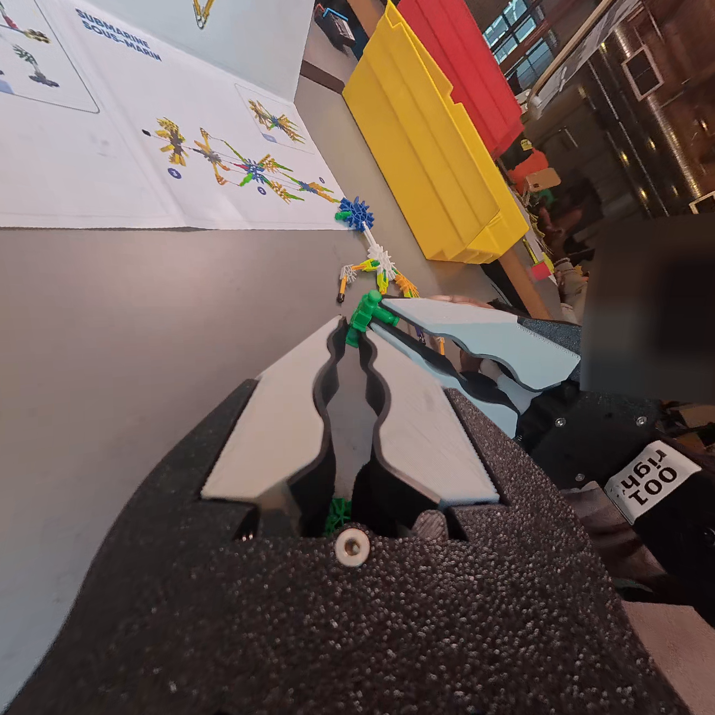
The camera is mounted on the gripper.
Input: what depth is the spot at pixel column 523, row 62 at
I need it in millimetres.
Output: 4067 mm.
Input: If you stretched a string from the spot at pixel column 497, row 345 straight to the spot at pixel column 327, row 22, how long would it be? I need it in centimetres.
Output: 60.8 cm.
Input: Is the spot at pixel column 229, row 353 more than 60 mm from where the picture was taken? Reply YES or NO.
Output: YES.
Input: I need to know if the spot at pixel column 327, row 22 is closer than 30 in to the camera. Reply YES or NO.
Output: YES.
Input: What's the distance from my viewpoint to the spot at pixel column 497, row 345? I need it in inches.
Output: 5.6 in.
